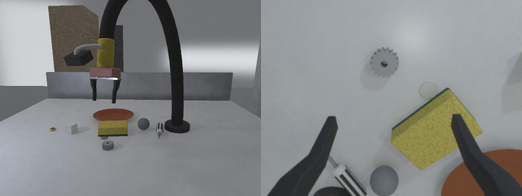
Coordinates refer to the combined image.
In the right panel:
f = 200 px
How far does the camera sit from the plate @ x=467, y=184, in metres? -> about 0.318 m
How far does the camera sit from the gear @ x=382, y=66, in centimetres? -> about 23.8 cm
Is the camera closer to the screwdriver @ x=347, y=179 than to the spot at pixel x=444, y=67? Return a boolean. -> false
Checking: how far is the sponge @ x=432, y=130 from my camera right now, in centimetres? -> about 24.8 cm
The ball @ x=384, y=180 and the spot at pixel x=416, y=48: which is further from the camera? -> the ball @ x=384, y=180
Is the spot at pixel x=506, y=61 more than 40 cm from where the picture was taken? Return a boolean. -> false
